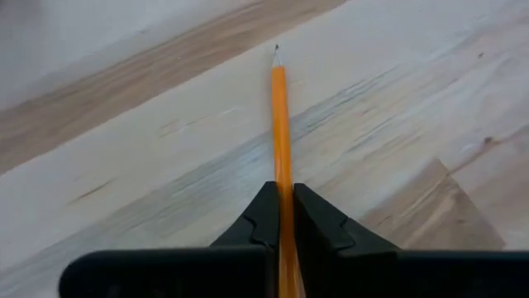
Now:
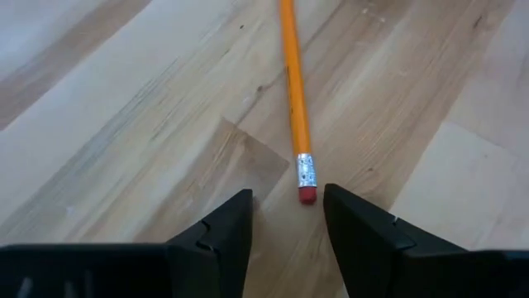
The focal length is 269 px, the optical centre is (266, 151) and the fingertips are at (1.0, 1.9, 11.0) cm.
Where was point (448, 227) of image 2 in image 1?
out of view
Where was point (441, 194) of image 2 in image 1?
out of view
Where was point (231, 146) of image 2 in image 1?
[439, 196]
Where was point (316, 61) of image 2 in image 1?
out of view
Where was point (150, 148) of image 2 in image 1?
[346, 157]
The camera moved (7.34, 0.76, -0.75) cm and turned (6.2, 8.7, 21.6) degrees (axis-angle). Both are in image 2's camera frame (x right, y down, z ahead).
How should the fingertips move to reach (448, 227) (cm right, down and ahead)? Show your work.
In image 1: out of view, so can't triangulate
Estimated depth ≈ 10.4 cm
Right of the camera ≈ 7.2 cm
Down from the camera ≈ 3.0 cm
From the fingertips = (right, down, depth) − fingertips = (7.2, 3.0, 10.4) − (1.0, 1.9, 11.0) = (6.2, 1.1, -0.6) cm
Between the fingers? no
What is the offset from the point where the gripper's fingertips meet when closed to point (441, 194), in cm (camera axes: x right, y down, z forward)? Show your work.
In image 1: out of view, so can't triangulate
Estimated depth ≈ 10.9 cm
Right of the camera = (x − centre x) × depth / focal length = (441 − 266) × 10.9 / 269 = 7.1 cm
Down from the camera = (y − centre y) × depth / focal length = (194 − 151) × 10.9 / 269 = 1.7 cm
From the fingertips = (right, down, depth) − fingertips = (7.1, 1.7, 10.9) − (1.0, 1.9, 11.0) = (6.1, -0.2, -0.1) cm
Between the fingers? no
